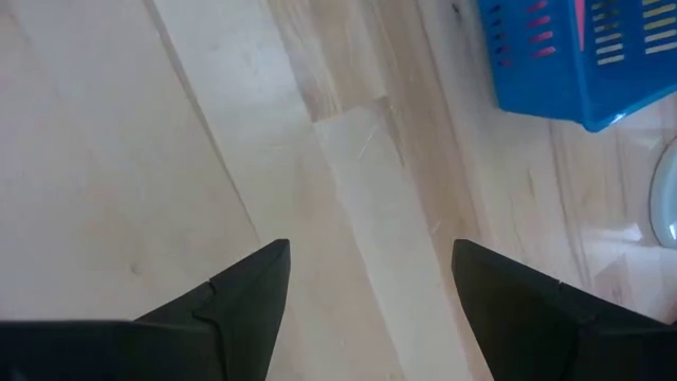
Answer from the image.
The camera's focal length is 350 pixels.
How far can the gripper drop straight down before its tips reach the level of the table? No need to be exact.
63 millimetres
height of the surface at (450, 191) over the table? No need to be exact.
0 millimetres
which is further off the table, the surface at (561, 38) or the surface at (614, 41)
the surface at (561, 38)
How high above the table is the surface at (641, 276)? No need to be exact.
0 millimetres
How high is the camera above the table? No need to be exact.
157 millimetres
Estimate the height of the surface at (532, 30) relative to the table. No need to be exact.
37 millimetres
